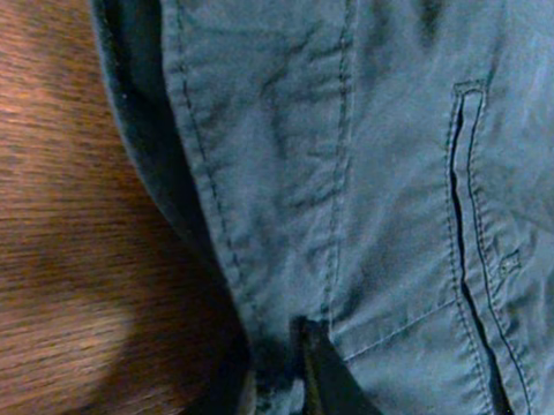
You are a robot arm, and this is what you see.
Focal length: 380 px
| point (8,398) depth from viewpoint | 7.5 cm |
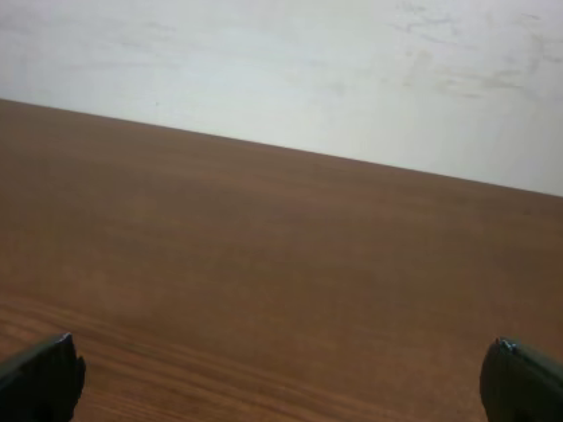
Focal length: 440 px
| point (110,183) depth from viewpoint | 50.9 cm |
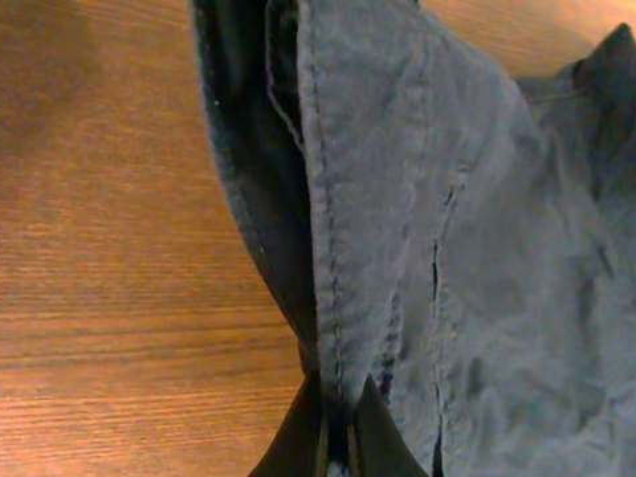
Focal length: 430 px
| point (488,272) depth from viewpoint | 25.4 cm |
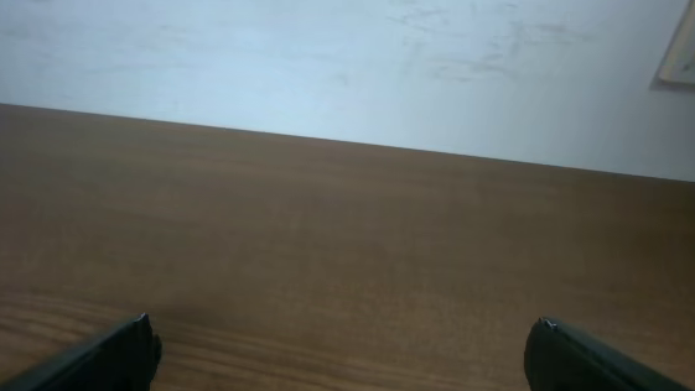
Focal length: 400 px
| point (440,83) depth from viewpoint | 57.4 cm |
